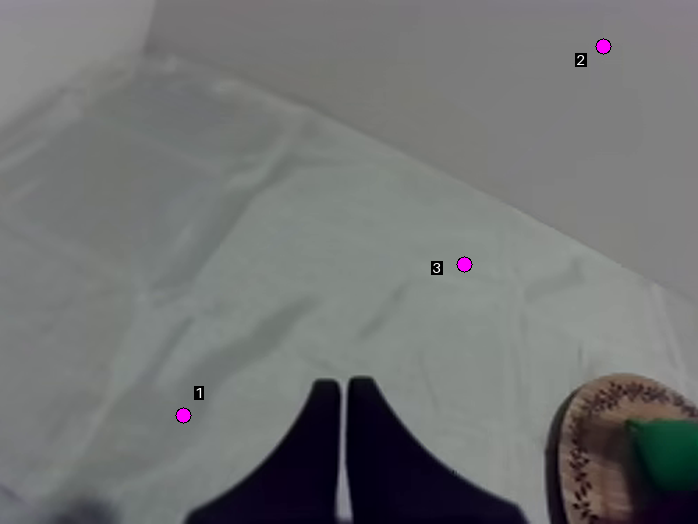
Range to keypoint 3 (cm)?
It's roughly 53.7 centimeters from the lens.
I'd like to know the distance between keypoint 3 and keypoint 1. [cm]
Around 32.8 centimeters.
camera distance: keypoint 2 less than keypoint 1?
no
